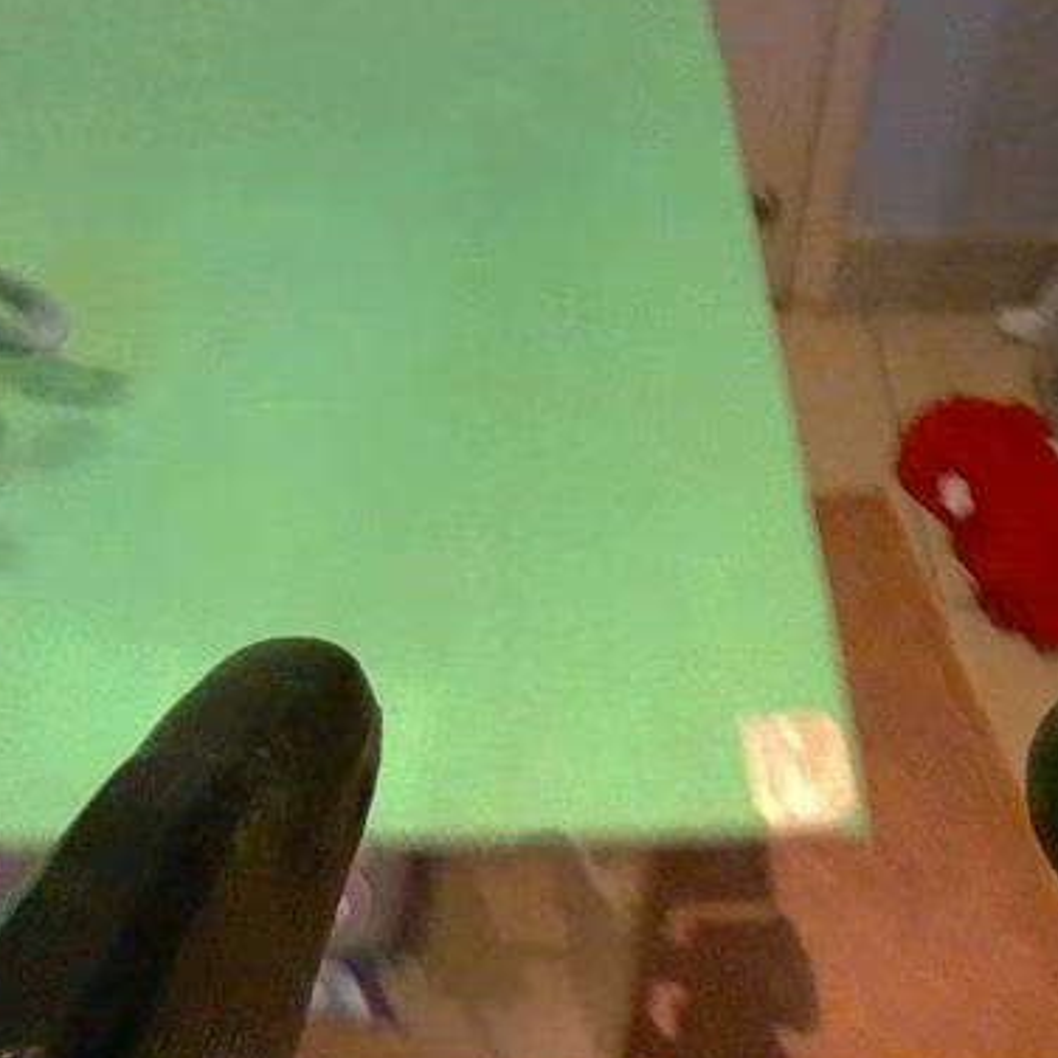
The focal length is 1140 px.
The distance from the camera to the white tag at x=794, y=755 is 0.274 m.
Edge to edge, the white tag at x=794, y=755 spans 0.025 m.
